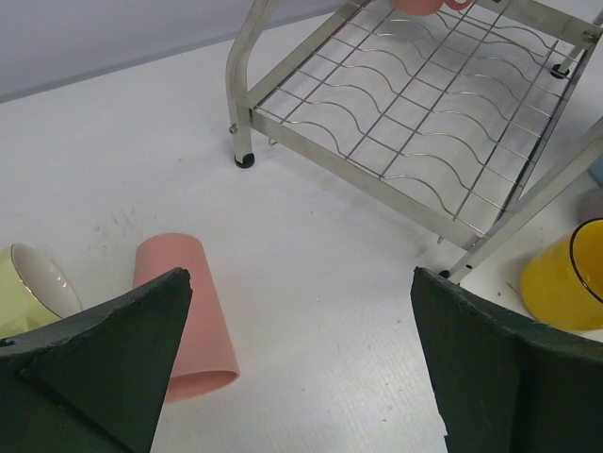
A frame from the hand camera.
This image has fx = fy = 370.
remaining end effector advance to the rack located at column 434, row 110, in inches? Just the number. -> 13.5
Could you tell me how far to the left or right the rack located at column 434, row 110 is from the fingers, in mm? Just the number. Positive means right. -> 167
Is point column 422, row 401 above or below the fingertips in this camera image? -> below
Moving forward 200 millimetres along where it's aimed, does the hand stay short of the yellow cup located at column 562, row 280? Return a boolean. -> false
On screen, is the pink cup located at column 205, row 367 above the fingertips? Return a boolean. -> false
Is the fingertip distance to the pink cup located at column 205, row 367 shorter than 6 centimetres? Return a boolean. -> false
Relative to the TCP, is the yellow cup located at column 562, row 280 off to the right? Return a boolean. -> true
